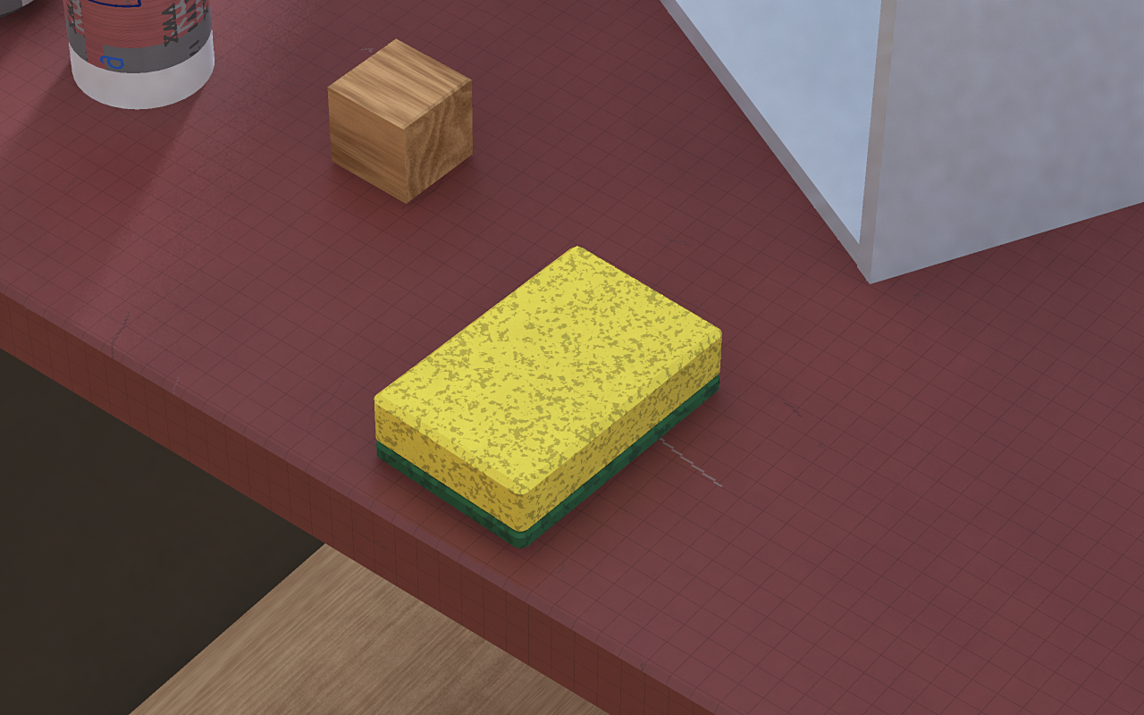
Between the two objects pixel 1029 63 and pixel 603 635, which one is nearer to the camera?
pixel 603 635

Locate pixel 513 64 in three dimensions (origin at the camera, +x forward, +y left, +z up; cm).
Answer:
(109.5, 1.9, 9.7)

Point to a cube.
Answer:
(400,120)

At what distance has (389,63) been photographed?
104.3 centimetres

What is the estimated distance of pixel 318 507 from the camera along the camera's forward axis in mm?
967

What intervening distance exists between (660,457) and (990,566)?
101mm

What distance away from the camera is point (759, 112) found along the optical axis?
106.5 cm

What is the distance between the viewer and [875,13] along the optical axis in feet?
3.616

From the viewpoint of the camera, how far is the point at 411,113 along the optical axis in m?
1.026

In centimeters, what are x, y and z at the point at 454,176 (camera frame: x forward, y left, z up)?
(105.3, 3.7, 5.7)

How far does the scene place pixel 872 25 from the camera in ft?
3.601

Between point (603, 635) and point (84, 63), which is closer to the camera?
point (603, 635)

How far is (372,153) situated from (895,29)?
7.15 inches

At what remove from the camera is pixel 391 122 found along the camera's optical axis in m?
1.024

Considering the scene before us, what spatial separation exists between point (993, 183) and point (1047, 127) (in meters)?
0.024

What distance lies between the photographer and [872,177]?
99.4cm

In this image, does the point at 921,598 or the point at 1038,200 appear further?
the point at 1038,200

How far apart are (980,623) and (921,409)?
0.278 feet
